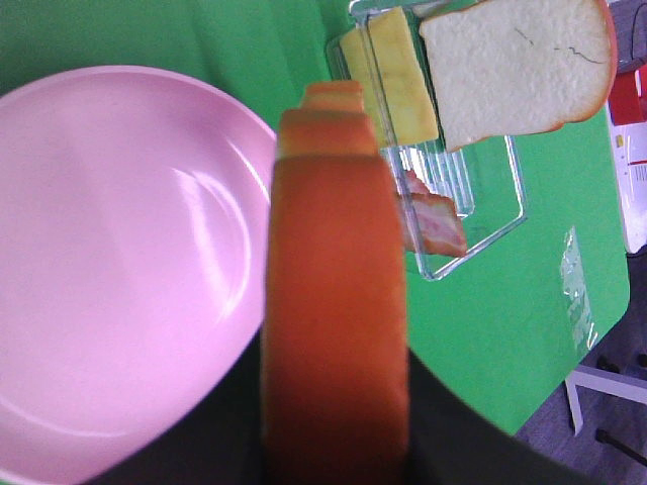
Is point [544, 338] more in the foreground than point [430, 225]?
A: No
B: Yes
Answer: A
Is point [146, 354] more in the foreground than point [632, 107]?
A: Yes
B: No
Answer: A
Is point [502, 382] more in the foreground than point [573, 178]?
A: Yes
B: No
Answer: A
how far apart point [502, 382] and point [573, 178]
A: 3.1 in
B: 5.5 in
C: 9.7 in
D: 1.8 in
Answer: C
